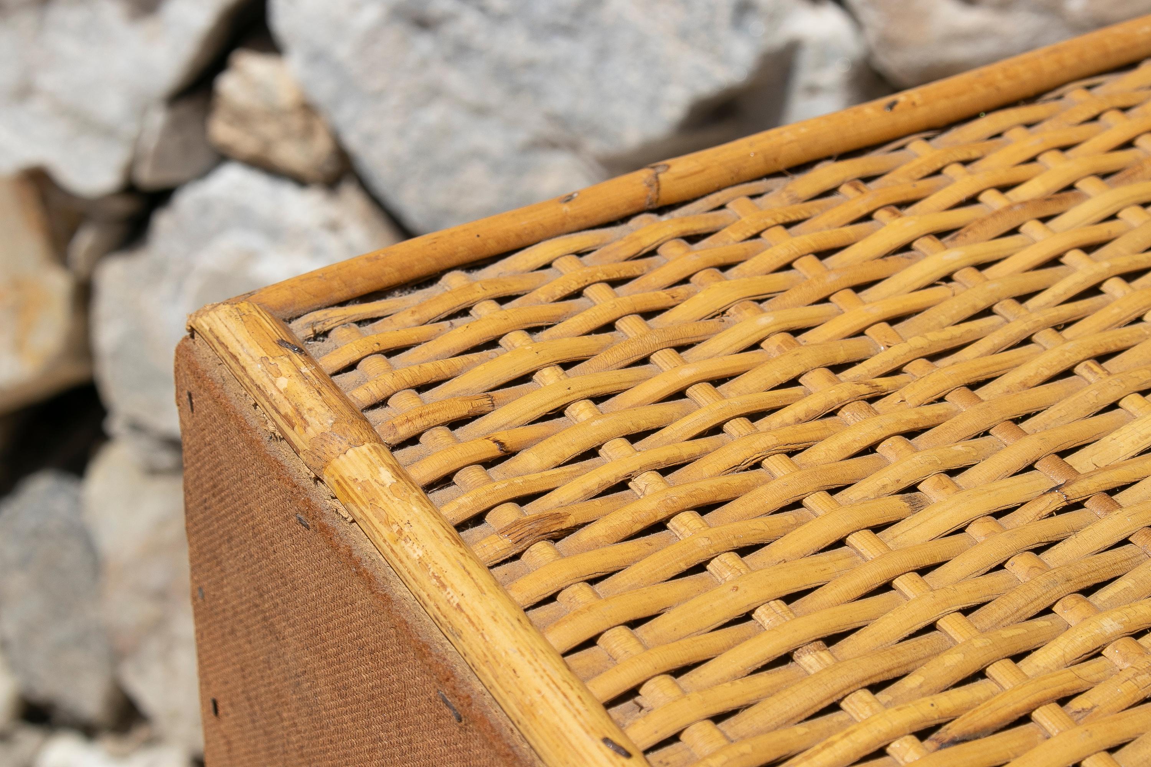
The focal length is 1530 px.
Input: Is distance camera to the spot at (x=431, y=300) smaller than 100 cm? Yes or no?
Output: Yes.
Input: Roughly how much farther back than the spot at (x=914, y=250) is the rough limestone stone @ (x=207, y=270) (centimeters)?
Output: Roughly 29.7 cm.
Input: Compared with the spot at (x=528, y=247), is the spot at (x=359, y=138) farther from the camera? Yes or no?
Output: Yes.
